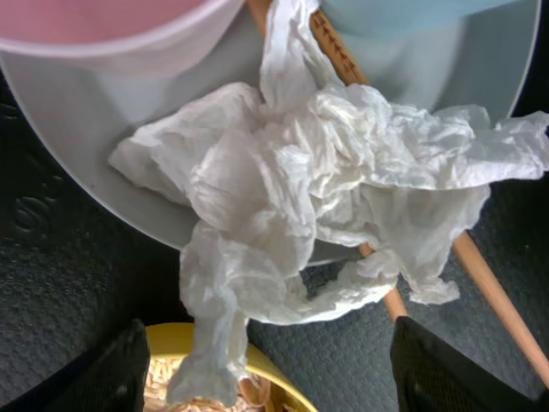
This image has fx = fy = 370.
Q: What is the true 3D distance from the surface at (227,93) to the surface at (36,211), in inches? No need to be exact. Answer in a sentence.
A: The distance from the surface at (227,93) to the surface at (36,211) is 3 inches.
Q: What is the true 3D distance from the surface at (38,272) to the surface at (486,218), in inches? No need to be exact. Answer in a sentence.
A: The distance from the surface at (38,272) to the surface at (486,218) is 8 inches.
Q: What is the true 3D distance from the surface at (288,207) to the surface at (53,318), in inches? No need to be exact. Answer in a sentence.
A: The distance from the surface at (288,207) to the surface at (53,318) is 4 inches.
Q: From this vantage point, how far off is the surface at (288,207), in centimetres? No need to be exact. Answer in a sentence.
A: Seen from the camera, the surface at (288,207) lies at a depth of 11 centimetres.
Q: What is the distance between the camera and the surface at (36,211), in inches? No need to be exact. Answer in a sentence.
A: The surface at (36,211) has a depth from the camera of 5 inches.
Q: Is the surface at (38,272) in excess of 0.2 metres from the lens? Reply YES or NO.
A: NO
